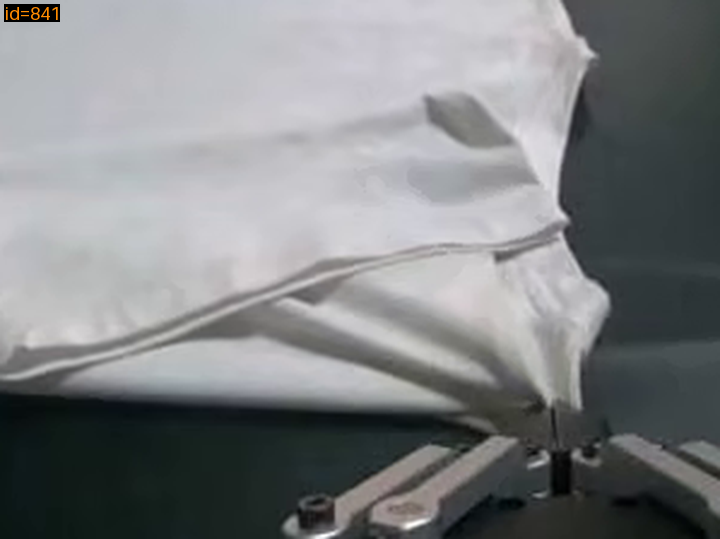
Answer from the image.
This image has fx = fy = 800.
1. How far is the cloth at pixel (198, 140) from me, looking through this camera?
335 millimetres
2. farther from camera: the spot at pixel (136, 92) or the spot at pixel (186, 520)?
the spot at pixel (136, 92)
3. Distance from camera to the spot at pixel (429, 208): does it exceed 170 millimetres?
yes
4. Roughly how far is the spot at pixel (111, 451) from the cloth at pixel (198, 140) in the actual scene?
139 millimetres
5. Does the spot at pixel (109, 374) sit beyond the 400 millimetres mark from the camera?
no
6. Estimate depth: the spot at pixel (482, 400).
253 millimetres
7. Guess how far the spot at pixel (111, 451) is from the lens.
242 millimetres
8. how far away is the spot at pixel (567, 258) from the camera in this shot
267 millimetres
